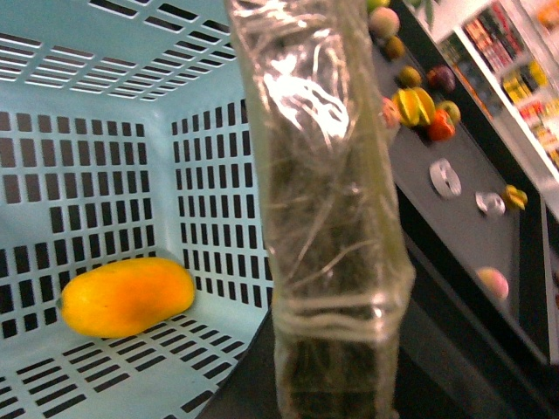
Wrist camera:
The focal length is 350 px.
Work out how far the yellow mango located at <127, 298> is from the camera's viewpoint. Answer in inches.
11.1 inches
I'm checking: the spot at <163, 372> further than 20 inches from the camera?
no
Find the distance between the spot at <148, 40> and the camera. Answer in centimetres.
22.5 centimetres
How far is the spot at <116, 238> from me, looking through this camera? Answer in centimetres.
31.5 centimetres
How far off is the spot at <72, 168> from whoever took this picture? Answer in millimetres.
292 millimetres
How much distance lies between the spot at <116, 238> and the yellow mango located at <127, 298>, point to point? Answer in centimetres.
6.2 centimetres
